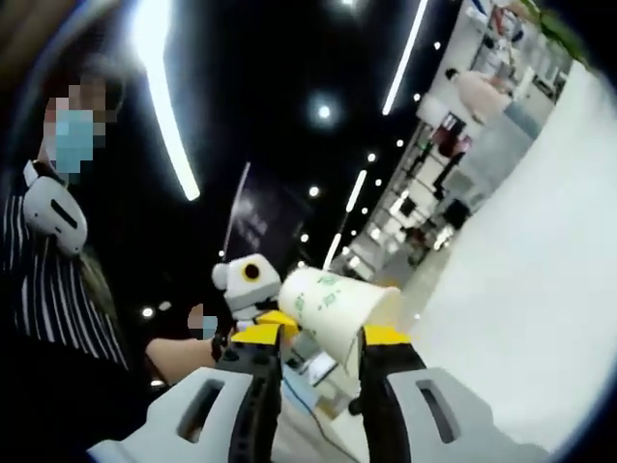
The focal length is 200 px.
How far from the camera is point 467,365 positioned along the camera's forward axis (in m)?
0.224

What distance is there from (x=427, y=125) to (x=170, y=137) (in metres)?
5.625

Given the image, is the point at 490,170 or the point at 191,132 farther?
the point at 191,132

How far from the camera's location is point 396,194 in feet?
18.374

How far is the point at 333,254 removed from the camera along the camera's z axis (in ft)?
20.720

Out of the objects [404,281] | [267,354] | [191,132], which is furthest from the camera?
[404,281]

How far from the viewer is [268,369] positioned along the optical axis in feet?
0.213

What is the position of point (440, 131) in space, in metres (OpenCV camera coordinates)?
(1.825, -1.414, 2.196)

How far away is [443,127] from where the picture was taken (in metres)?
2.153

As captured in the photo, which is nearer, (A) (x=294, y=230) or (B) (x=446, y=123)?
(A) (x=294, y=230)

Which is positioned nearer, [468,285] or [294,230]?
[468,285]

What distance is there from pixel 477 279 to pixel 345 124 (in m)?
3.397

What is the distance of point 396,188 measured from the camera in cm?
556.0

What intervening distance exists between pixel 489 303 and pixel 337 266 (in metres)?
6.004

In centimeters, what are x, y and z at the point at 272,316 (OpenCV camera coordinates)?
(-3.2, 7.3, 16.4)

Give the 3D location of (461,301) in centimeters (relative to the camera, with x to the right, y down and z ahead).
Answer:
(43.3, 19.8, 44.0)

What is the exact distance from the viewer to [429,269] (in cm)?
385.5

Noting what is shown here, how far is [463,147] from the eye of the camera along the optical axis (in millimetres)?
2103

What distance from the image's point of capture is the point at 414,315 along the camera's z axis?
269.3cm

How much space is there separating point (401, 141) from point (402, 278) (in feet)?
11.826

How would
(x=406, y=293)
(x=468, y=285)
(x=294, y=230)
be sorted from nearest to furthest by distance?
(x=468, y=285) < (x=294, y=230) < (x=406, y=293)

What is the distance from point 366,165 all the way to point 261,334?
488.1cm

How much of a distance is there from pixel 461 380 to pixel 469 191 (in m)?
2.162
